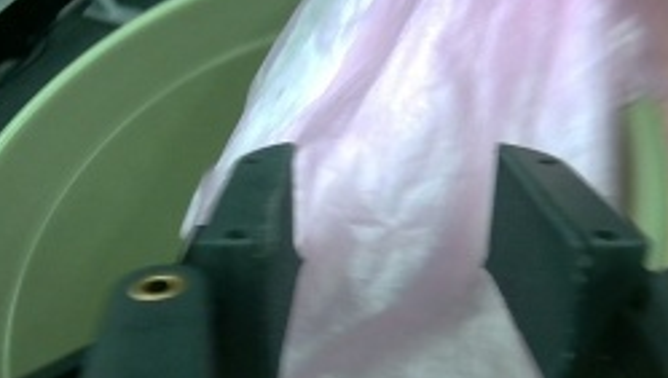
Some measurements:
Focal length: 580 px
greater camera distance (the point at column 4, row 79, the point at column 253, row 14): The point at column 4, row 79
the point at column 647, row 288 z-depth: 0.07 m
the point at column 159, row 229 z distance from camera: 0.27 m
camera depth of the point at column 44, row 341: 0.21 m
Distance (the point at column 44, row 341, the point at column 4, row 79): 2.07 m
